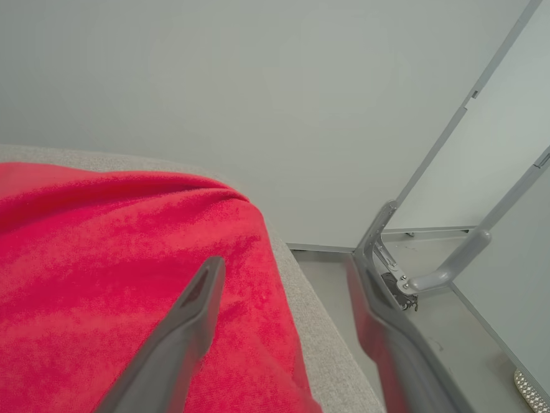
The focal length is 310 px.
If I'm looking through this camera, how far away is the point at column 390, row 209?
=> I'd say 80.1 centimeters.
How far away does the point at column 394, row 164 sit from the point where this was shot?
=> Roughly 73.9 centimeters from the viewpoint.
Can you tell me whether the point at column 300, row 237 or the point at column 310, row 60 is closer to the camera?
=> Pretty sure it's the point at column 310, row 60.
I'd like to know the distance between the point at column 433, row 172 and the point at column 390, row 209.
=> Just about 14.0 centimeters.
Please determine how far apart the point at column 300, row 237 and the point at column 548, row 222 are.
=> It's about 53.1 centimeters.
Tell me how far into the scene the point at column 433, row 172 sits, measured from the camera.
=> Maybe 78.3 centimeters.
